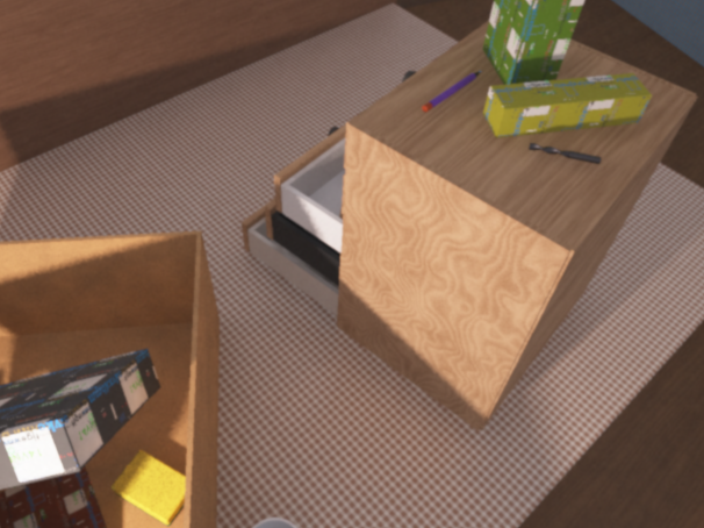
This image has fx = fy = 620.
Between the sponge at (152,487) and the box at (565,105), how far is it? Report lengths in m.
I'd say 0.708 m.
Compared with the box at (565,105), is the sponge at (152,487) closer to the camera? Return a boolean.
False
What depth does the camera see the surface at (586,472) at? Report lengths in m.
1.762 m.
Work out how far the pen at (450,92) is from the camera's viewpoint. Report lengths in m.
I'd say 0.742 m.
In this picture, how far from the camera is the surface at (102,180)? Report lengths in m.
It's about 1.221 m away.
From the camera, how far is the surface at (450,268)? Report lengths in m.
0.740 m.
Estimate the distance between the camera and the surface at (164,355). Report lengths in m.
I'd say 0.981 m.
